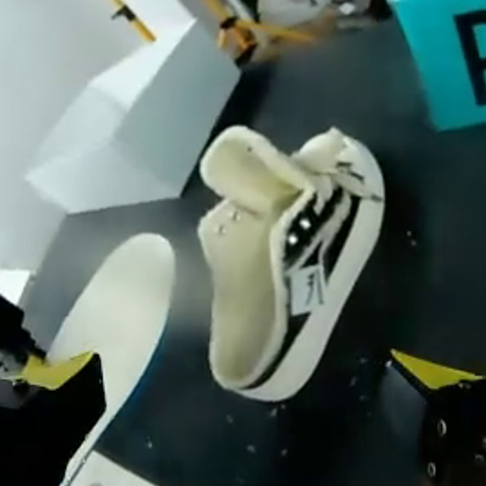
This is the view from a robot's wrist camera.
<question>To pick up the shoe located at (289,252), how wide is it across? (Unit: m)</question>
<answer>0.132 m</answer>
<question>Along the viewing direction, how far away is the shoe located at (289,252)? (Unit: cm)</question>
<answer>27.2 cm</answer>
